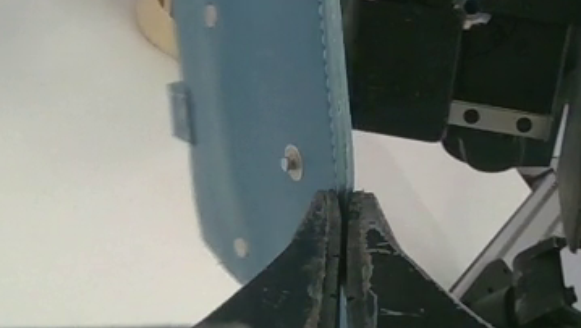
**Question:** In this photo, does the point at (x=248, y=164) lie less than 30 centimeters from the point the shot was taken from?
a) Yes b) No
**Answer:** a)

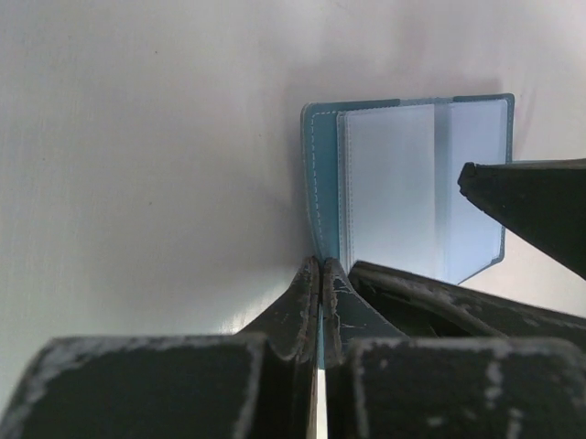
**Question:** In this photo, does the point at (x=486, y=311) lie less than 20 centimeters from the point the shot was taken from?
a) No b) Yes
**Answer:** b)

